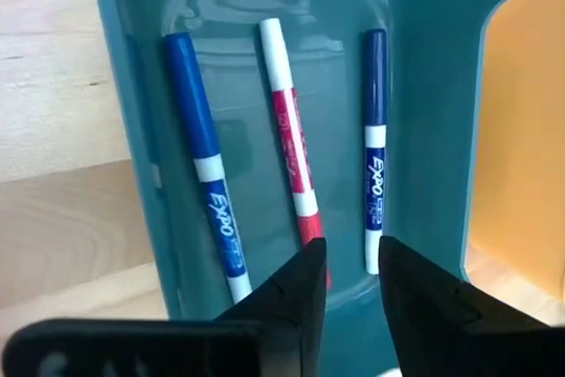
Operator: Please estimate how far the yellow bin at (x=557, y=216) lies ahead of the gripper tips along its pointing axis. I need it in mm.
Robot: about 67 mm
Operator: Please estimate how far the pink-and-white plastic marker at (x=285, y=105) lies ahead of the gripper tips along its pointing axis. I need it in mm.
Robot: about 56 mm
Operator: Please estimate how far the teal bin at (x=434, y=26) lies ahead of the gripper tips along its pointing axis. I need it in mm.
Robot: about 75 mm
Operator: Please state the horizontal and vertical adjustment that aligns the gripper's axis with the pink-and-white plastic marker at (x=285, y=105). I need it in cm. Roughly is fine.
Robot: 2 cm to the left, 4 cm up
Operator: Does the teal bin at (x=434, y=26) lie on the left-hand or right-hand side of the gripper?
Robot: right
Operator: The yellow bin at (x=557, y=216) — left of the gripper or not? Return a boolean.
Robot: false
